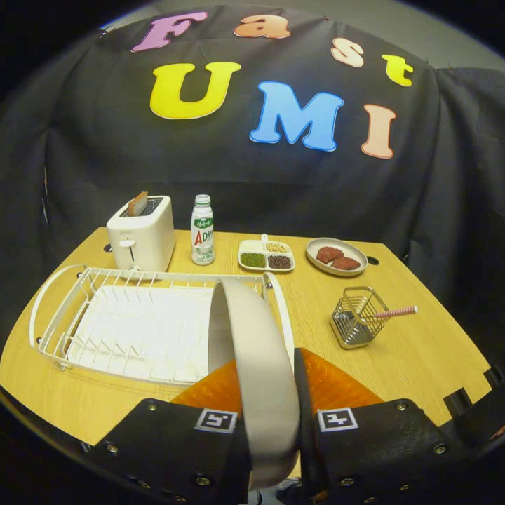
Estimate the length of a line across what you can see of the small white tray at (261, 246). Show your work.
True span ~ 15.7 cm
Edges: (238, 250), (292, 254)
Span in the image = sqrt((292 - 238)**2 + (254 - 250)**2) = 54 px
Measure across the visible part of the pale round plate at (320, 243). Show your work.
True span ~ 19.5 cm
Edges: (307, 247), (366, 267)
Span in the image = sqrt((366 - 307)**2 + (267 - 247)**2) = 62 px
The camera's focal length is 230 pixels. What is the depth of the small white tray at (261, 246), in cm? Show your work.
Depth = focal length * true span / span in the image = 230 * 15.7 / 54 = 66.9 cm
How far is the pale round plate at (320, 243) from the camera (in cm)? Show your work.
Depth = focal length * true span / span in the image = 230 * 19.5 / 62 = 72.3 cm
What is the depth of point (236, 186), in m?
0.792
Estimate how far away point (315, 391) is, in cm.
8.7
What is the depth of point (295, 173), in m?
0.826
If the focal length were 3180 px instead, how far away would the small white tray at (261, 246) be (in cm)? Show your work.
Depth = focal length * true span / span in the image = 3180 * 15.7 / 54 = 924.6 cm
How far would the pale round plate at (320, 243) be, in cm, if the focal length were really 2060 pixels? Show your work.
Depth = focal length * true span / span in the image = 2060 * 19.5 / 62 = 647.9 cm
